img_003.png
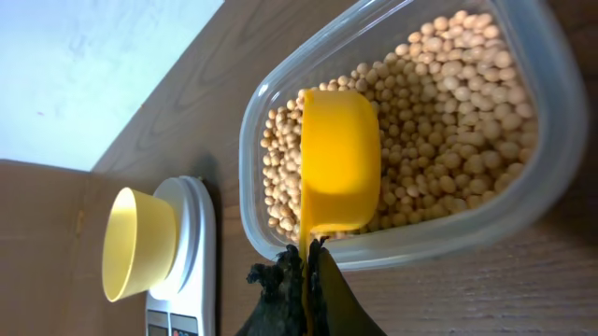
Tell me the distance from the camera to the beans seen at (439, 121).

14.3 cm.

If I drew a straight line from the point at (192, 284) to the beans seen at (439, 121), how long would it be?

28.7 cm.

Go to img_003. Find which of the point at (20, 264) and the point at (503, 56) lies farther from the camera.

The point at (20, 264).

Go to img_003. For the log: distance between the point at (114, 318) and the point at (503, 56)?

67.9 cm.

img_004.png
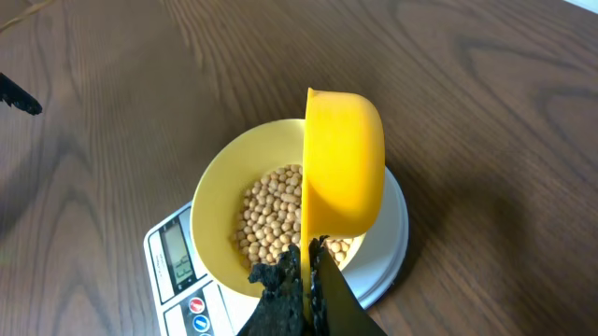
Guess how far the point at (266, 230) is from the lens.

21.4 cm.

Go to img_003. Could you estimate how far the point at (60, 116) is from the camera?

70.2 cm.

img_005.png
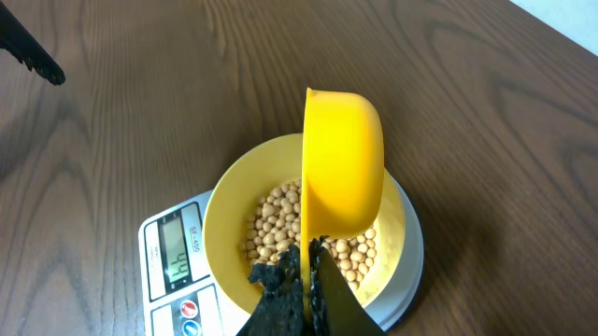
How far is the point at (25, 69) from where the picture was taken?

45.1 cm.

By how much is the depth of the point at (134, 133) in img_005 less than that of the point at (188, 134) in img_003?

10.6 cm.

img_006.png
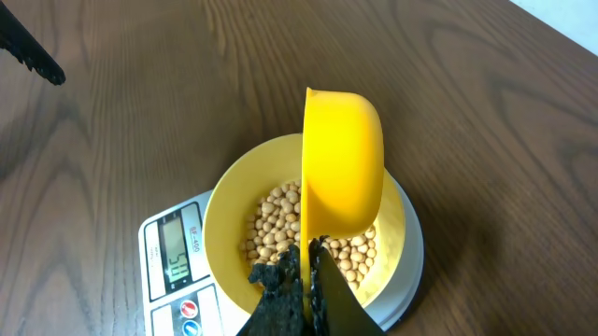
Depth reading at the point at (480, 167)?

26.5 cm.

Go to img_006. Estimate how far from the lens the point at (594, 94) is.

28.5 cm.

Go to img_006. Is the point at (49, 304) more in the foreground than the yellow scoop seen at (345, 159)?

Nope.

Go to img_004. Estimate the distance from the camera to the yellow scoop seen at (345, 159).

10.1 cm.

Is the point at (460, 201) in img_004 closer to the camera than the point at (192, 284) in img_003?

Yep.

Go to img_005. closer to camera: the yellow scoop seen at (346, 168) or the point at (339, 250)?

The yellow scoop seen at (346, 168).

